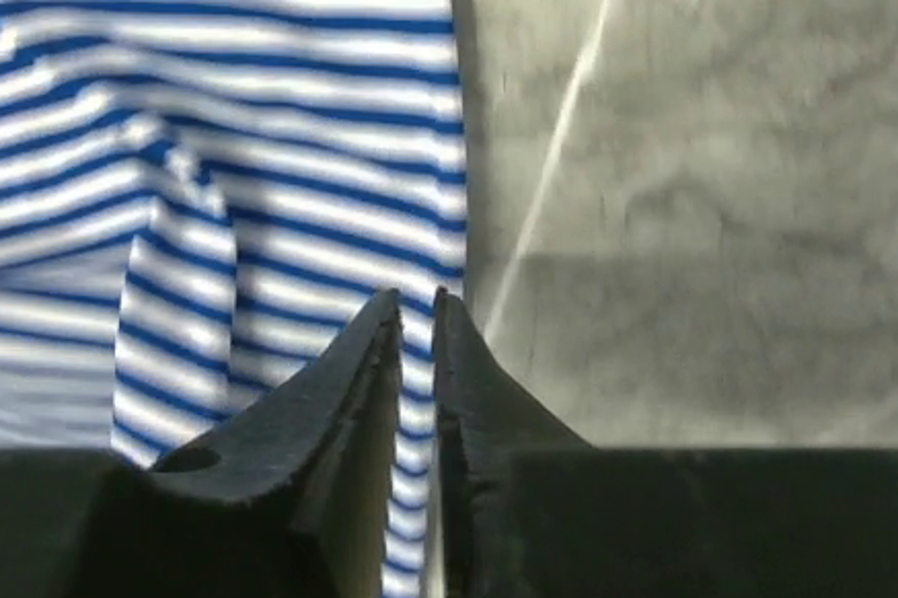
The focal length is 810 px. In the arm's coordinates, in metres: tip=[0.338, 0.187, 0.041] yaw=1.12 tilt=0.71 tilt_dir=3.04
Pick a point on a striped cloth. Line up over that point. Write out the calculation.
Striped cloth: pixel (114, 79)
Spot straight below the gripper: (448, 280)
Gap right in the image ~ -0.079 m
Gap up in the image ~ 0.041 m
Image right, in the arm's axes = (cos(yaw), sin(yaw)) = (cos(1.12), sin(1.12)) = (0.436, 0.900)
Image up, in the arm's axes = (-sin(yaw), cos(yaw)) = (-0.900, 0.436)
Move = gap right * image right + gap up * image up = -0.079 * (0.436, 0.900) + 0.041 * (-0.900, 0.436) = (-0.071, -0.053) m
Target = tip + move = (0.338, 0.187) + (-0.071, -0.053) = (0.267, 0.134) m
Length of the move = sqrt((-0.071)**2 + (-0.053)**2) = 0.089 m
Lined up already (within 0.02 m)? 0.089 >= 0.02, so no
